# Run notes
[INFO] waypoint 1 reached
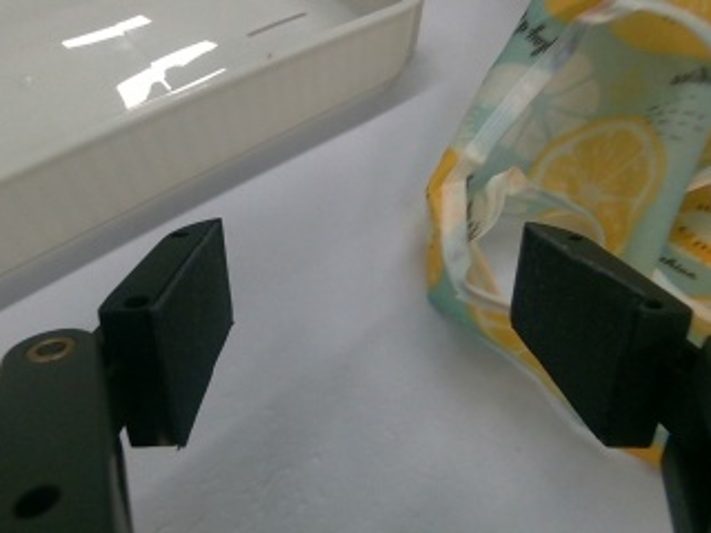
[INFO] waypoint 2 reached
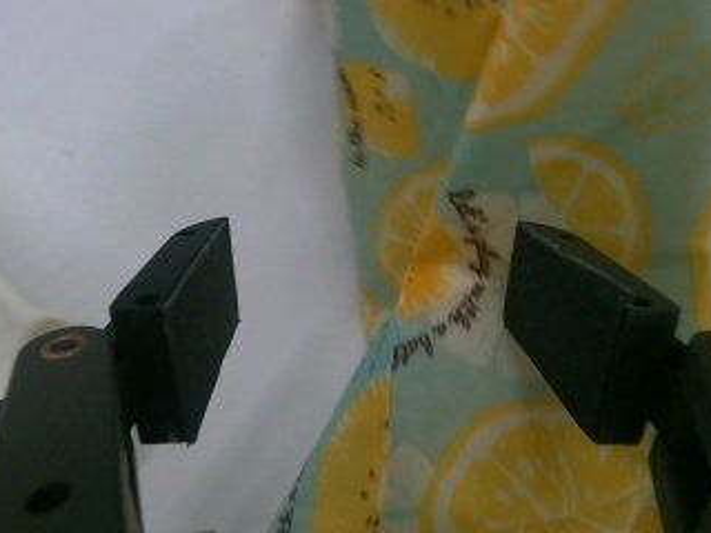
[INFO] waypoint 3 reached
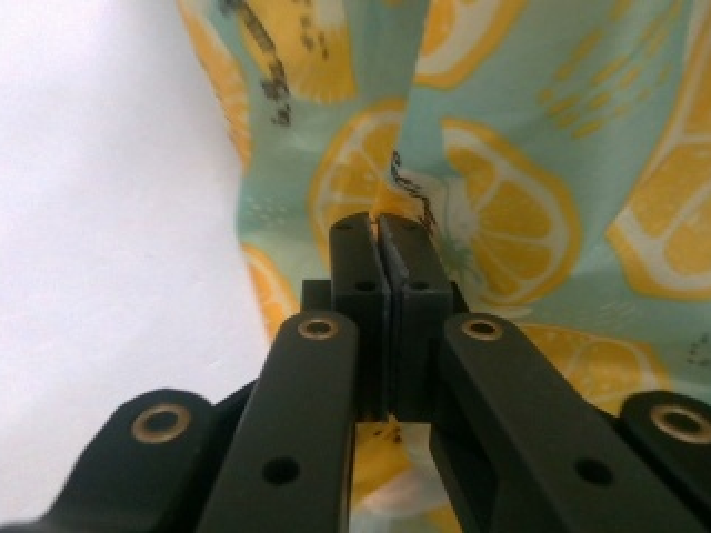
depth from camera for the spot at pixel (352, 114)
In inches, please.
5.8
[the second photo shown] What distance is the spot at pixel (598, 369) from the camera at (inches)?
3.2
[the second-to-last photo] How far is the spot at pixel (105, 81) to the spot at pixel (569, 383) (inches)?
8.4
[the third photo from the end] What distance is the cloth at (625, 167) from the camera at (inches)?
5.9
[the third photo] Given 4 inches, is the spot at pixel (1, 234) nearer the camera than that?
No
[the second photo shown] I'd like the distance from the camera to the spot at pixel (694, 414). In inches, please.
2.5
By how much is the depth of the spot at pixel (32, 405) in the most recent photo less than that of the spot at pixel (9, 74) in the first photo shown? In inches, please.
4.0
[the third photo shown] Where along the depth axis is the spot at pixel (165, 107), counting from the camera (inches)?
5.9
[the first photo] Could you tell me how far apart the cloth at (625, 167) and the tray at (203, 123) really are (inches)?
5.5
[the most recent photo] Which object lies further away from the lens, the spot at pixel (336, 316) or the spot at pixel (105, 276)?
spot at pixel (105, 276)
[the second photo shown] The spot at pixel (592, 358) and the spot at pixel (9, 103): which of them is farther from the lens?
spot at pixel (9, 103)
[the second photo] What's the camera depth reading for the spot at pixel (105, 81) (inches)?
8.1
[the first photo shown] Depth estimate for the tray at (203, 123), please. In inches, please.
6.7
